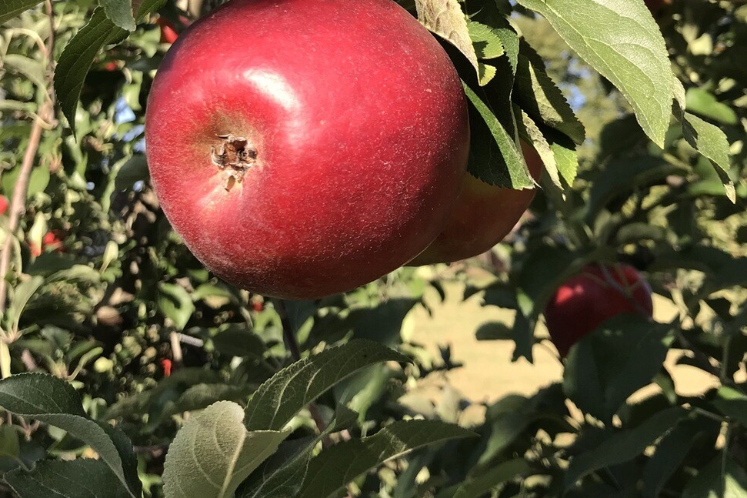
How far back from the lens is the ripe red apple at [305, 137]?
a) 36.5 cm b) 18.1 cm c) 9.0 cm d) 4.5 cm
a)
